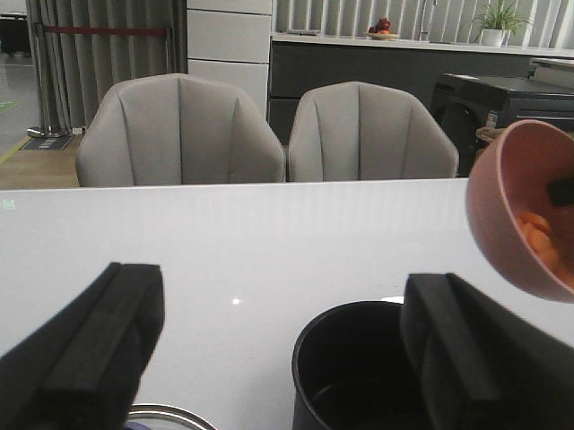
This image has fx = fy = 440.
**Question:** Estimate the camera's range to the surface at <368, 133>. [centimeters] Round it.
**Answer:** 127

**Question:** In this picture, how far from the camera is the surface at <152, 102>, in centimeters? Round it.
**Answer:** 109

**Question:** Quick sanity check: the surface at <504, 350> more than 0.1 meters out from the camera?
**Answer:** No.

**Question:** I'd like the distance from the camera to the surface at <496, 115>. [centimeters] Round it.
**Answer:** 197

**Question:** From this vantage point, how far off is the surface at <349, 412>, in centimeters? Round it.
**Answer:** 40

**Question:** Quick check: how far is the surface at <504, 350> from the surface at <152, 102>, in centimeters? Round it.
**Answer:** 111

